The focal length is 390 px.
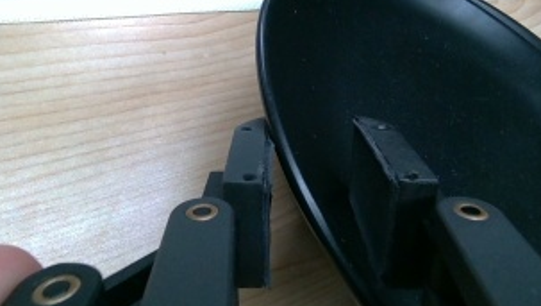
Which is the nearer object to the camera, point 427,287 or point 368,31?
point 427,287

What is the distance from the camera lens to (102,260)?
128 mm

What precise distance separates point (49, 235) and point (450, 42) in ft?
0.674

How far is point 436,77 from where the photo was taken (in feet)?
0.642

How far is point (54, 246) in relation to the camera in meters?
0.125

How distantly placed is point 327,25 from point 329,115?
4.9cm

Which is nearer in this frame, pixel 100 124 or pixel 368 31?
pixel 100 124

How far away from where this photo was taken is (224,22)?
20.1 centimetres

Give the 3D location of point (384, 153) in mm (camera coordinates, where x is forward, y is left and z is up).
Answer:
(85, -25, 0)

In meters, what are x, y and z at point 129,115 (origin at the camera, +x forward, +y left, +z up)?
(0.156, 0.056, 0.015)

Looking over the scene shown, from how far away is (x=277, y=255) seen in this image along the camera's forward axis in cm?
14.9

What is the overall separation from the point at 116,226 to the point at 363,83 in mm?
117

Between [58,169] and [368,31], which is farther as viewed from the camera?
[368,31]

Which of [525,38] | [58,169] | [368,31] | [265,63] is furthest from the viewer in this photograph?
[525,38]

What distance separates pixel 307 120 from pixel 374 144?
0.045 m

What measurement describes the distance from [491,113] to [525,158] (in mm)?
27

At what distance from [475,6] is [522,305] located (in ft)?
0.677

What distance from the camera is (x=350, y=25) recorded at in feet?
0.596

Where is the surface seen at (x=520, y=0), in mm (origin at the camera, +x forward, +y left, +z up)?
(353, -239, 145)

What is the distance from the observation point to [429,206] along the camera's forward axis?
7.4 cm

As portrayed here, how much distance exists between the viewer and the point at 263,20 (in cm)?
12.1

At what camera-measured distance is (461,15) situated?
0.682 ft

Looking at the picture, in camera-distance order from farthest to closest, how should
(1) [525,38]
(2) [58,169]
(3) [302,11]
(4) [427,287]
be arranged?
(1) [525,38] > (3) [302,11] > (2) [58,169] > (4) [427,287]
